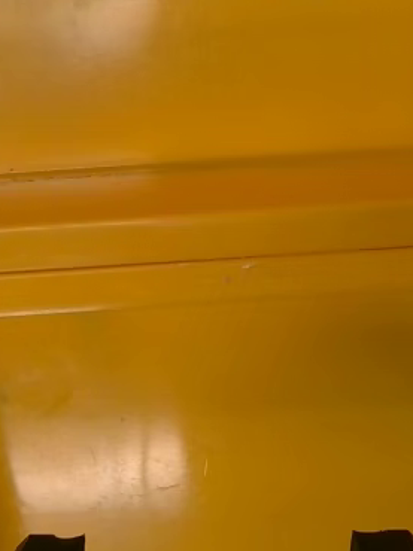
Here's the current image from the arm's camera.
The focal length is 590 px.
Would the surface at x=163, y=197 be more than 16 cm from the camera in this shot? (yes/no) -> Yes
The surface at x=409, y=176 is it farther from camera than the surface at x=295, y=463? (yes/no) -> No
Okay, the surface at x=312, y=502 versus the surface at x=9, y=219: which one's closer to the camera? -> surface at x=9, y=219
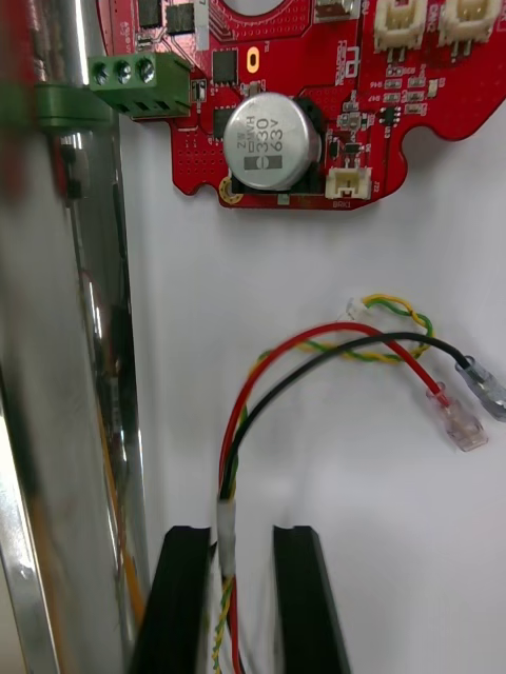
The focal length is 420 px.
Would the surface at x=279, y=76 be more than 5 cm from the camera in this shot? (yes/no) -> Yes
